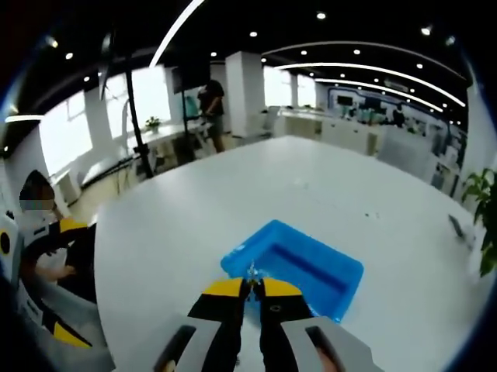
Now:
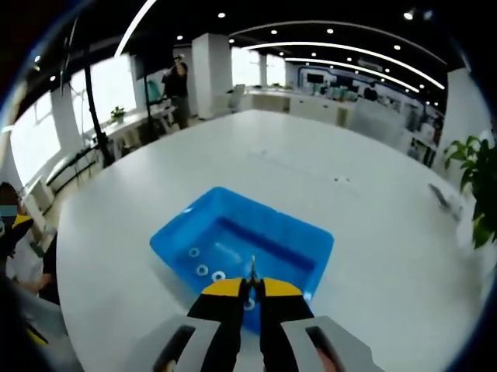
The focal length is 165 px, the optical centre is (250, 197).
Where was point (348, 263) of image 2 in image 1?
[371, 286]
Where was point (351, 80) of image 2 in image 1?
[379, 102]
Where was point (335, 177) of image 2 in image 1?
[366, 212]
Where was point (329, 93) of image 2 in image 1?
[358, 115]
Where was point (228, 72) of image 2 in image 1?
[261, 91]
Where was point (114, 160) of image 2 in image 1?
[150, 169]
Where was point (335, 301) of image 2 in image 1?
[359, 315]
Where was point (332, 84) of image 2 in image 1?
[361, 105]
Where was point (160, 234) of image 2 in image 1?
[229, 257]
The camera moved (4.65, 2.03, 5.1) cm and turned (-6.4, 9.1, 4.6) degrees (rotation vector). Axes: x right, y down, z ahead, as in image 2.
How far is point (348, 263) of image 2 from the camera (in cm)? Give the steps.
Match in image 1: (371, 286)
Lens distortion: too large to triangulate
Estimated depth ≈ 18.2 cm
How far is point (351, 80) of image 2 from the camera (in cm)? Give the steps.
Match in image 1: (379, 102)
Lens distortion: too large to triangulate
Estimated depth ≈ 305.8 cm
